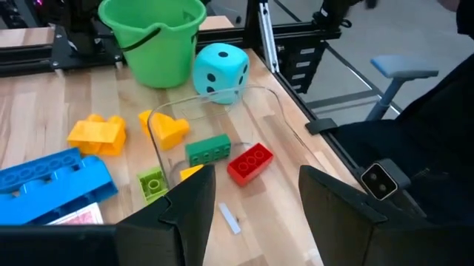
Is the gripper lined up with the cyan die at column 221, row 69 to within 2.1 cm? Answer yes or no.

No

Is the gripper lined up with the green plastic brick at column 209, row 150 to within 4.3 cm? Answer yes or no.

No

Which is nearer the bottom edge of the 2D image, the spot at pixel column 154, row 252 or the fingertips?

The spot at pixel column 154, row 252

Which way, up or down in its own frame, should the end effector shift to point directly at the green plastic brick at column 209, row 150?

Down

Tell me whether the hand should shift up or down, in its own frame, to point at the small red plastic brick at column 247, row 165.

Down

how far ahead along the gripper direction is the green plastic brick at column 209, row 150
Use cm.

21.2 cm

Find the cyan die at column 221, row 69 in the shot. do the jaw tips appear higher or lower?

Lower

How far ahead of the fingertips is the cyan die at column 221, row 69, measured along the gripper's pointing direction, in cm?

31.1 cm

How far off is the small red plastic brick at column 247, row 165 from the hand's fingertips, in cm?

22.8 cm

